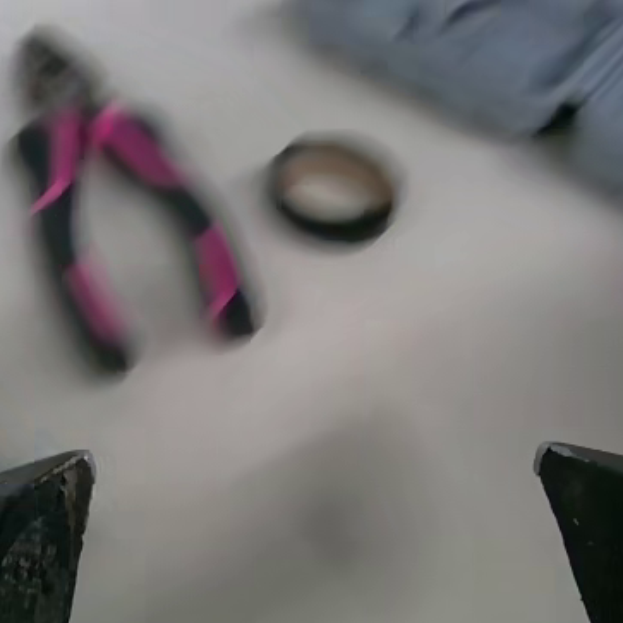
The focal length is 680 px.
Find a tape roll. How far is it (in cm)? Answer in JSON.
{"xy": [313, 157], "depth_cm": 22.2}
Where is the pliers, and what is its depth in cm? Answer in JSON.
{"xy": [76, 126], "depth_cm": 20.7}
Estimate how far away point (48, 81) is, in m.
0.226
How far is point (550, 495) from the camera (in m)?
0.102
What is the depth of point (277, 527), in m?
0.147
